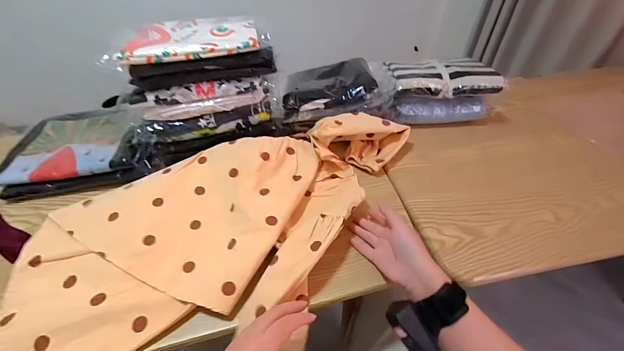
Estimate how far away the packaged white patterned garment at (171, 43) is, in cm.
51.8
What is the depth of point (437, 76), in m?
0.635
